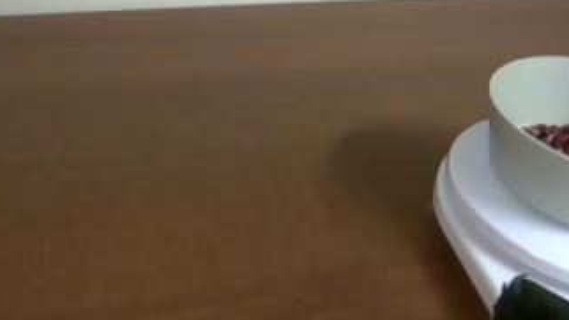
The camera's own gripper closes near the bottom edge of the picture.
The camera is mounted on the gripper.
Question: How far must I push the gripper forward so the fingertips line up with the white bowl at (555, 91)?
[A] 13.4 centimeters
[B] 46.3 centimeters
[C] 86.1 centimeters
[D] 24.9 centimeters
Answer: D

Question: How far sideways must you move the gripper to be aligned with the white bowl at (555, 91)?
[A] left by 19.7 centimeters
[B] right by 19.7 centimeters
Answer: B

